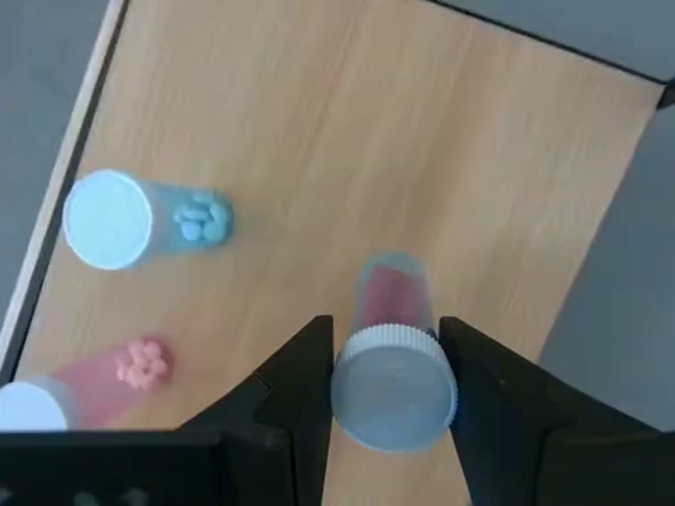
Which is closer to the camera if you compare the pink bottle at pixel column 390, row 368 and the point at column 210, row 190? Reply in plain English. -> Of the pink bottle at pixel column 390, row 368 and the point at column 210, row 190, the camera is closer to the pink bottle at pixel column 390, row 368.
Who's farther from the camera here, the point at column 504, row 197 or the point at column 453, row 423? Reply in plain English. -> Of the two, the point at column 504, row 197 and the point at column 453, row 423, the farther is the point at column 504, row 197.
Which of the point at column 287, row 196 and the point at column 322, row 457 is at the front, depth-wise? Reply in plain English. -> Comparing the point at column 287, row 196 and the point at column 322, row 457, the smaller distance from the camera belongs to the point at column 322, row 457.
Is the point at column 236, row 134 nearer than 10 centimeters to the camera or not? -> no
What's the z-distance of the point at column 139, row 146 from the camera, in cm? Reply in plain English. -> The distance from the camera to the point at column 139, row 146 is 18.2 centimeters.
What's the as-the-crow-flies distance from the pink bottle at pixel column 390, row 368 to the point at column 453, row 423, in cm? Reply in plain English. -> The straight-line distance between the pink bottle at pixel column 390, row 368 and the point at column 453, row 423 is 1.9 centimeters.
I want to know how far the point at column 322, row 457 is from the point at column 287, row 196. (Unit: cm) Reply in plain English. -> The 3D distance between the point at column 322, row 457 and the point at column 287, row 196 comes to 10.8 centimeters.
